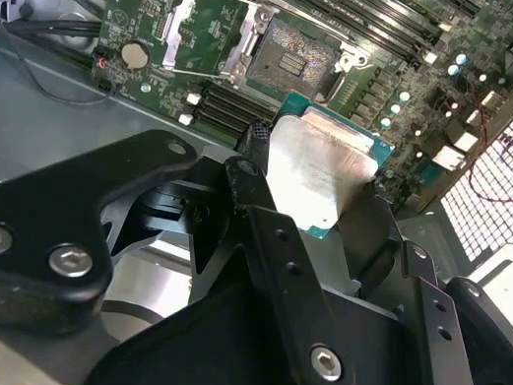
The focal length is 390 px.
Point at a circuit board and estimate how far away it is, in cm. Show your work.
Location: (397, 43)
Edge pixels: (111, 82), (511, 82)
Span in the image = 511 − 111 = 400 px
Real span ≈ 32.3 cm
Depth = focal length × real span / span in the image = 390 × 32.3 / 400 = 31.5 cm
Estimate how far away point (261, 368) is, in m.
0.07
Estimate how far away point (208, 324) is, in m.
0.07
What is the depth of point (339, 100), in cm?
32.6
